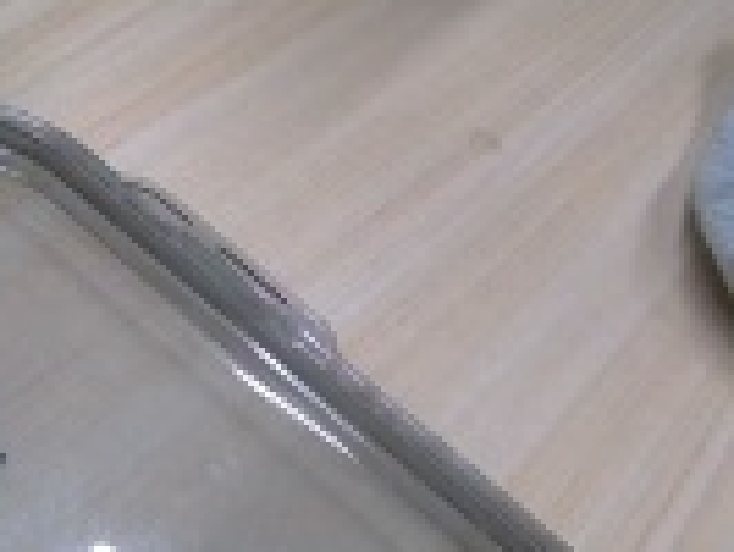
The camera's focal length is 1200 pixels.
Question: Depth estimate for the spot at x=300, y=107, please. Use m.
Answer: around 0.213 metres

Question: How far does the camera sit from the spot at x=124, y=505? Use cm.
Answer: around 15.3 centimetres

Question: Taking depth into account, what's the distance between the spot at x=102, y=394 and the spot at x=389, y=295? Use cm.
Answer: around 5.1 centimetres

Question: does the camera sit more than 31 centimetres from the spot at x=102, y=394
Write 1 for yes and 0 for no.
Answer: 0

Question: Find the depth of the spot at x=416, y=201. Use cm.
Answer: around 20.8 centimetres

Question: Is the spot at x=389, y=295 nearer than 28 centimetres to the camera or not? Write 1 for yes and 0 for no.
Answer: 1

